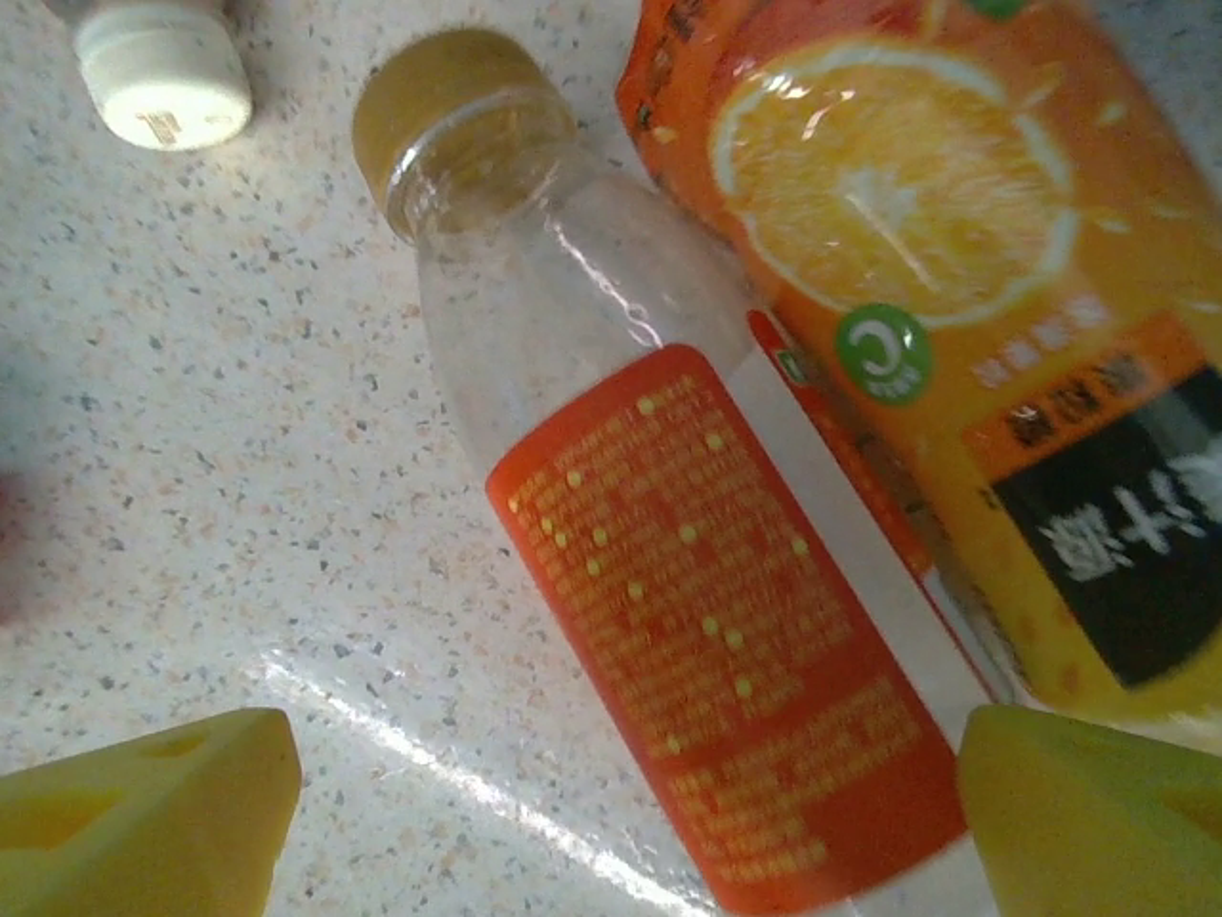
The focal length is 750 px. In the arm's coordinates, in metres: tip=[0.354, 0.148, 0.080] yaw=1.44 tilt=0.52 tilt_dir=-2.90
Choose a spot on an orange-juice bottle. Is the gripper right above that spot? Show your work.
Orange-juice bottle: pixel (955, 287)
Where the gripper would land: (641, 715)
Gap right in the image ≈ 0.042 m
Gap up in the image ≈ 0.057 m
Image right, in the arm's axes = (cos(yaw), sin(yaw)) = (cos(1.44), sin(1.44)) = (0.130, 0.991)
Image up, in the arm's axes = (-sin(yaw), cos(yaw)) = (-0.991, 0.130)
Move = gap right * image right + gap up * image up = 0.042 * (0.130, 0.991) + 0.057 * (-0.991, 0.130) = (-0.051, 0.049) m
Goal = tip + move = (0.354, 0.148) + (-0.051, 0.049) = (0.303, 0.197) m
Length of the move = sqrt((-0.051)^2 + 0.049^2) = 0.071 m
Lined up (within 0.02 m)? 0.071 >= 0.02, so no
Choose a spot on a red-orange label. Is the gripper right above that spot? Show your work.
Red-orange label: pixel (736, 650)
Where the gripper would land: (641, 715)
Gap right in the image ≈ 0.014 m
Gap up in the image ≈ 0.010 m
Image right, in the arm's axes = (cos(yaw), sin(yaw)) = (cos(1.44), sin(1.44)) = (0.130, 0.991)
Image up, in the arm's axes = (-sin(yaw), cos(yaw)) = (-0.991, 0.130)
Move = gap right * image right + gap up * image up = 0.014 * (0.130, 0.991) + 0.010 * (-0.991, 0.130) = (-0.008, 0.015) m
Goal = tip + move = (0.354, 0.148) + (-0.008, 0.015) = (0.346, 0.163) m
Length of the move = sqrt((-0.008)^2 + 0.015^2) = 0.017 m
Lined up (within 0.02 m)? 0.017 < 0.02, so yes
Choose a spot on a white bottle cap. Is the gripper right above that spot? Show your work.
White bottle cap: pixel (163, 77)
Where the gripper would land: (641, 715)
Gap right in the image ≈ -0.109 m
Gap up in the image ≈ 0.121 m
Image right, in the arm's axes = (cos(yaw), sin(yaw)) = (cos(1.44), sin(1.44)) = (0.130, 0.991)
Image up, in the arm's axes = (-sin(yaw), cos(yaw)) = (-0.991, 0.130)
Move = gap right * image right + gap up * image up = -0.109 * (0.130, 0.991) + 0.121 * (-0.991, 0.130) = (-0.134, -0.092) m
Goal = tip + move = (0.354, 0.148) + (-0.134, -0.092) = (0.220, 0.056) m
Length of the move = sqrt((-0.134)^2 + (-0.092)^2) = 0.163 m
Lined up (within 0.02 m)? 0.163 >= 0.02, so no
